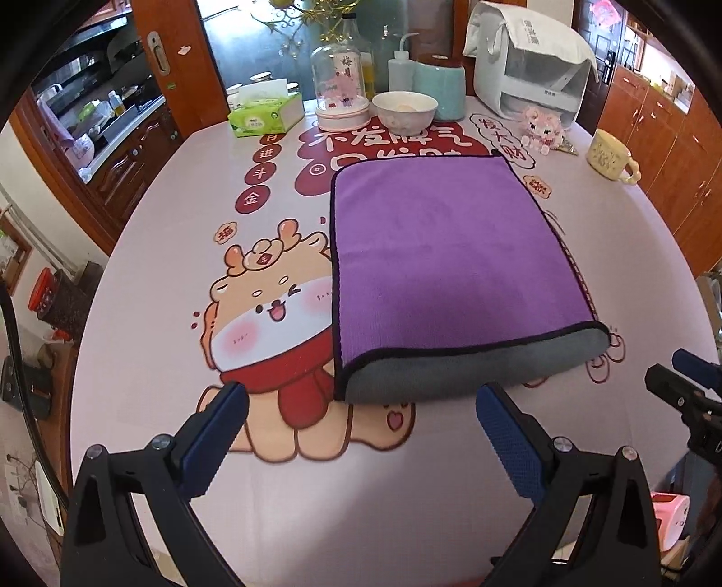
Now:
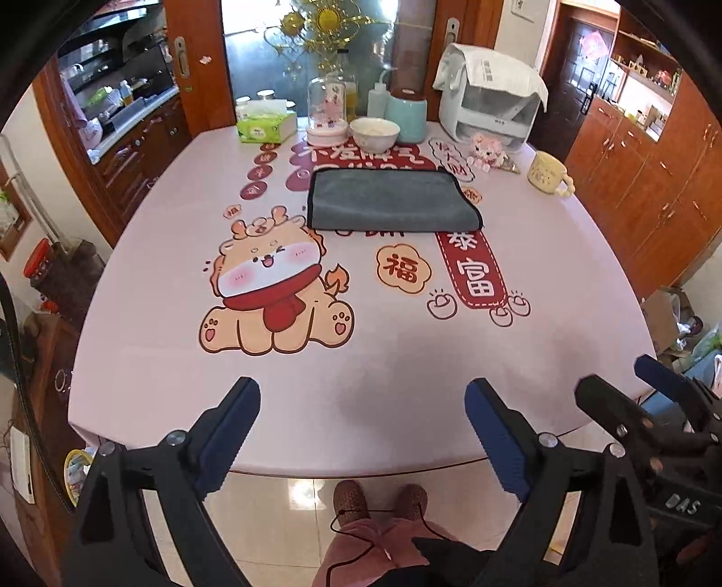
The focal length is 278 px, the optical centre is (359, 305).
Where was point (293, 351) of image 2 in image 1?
[328, 458]
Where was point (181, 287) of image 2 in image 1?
[166, 353]
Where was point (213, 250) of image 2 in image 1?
[203, 295]
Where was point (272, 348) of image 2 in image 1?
[297, 454]
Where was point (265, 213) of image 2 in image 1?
[269, 232]
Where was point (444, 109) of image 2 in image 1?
[481, 80]
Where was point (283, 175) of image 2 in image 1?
[290, 174]
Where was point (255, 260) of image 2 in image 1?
[259, 309]
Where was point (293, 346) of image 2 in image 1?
[328, 451]
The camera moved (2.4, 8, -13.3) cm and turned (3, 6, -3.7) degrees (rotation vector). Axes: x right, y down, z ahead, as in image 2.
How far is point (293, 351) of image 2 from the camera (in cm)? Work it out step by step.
Same point in image 1: (328, 458)
Lens distortion: too large to triangulate
Depth by eye ≈ 32.9 cm
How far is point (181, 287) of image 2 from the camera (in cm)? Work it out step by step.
Same point in image 1: (166, 353)
Lens distortion: too large to triangulate
Depth by eye ≈ 36.7 cm
